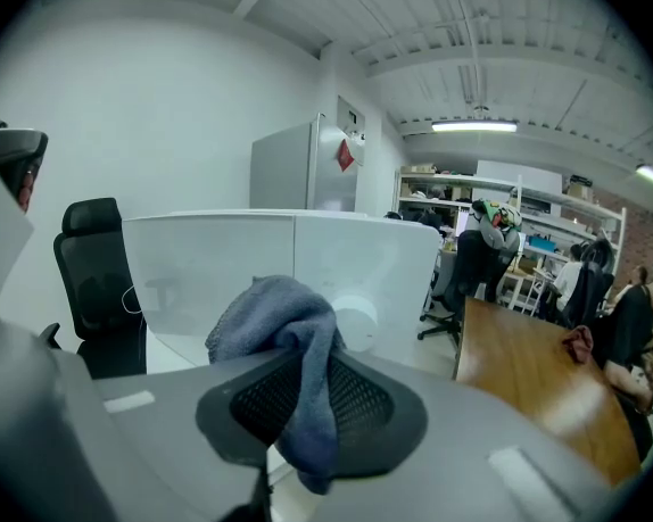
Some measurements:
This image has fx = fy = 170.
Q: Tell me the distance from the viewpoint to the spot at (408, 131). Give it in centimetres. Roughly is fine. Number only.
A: 259
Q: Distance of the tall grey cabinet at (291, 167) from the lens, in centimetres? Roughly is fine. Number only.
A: 83
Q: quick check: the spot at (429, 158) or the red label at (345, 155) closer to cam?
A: red label at (345, 155)
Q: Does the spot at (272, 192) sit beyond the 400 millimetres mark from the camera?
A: yep
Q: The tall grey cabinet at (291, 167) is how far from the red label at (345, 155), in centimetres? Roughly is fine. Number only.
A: 32
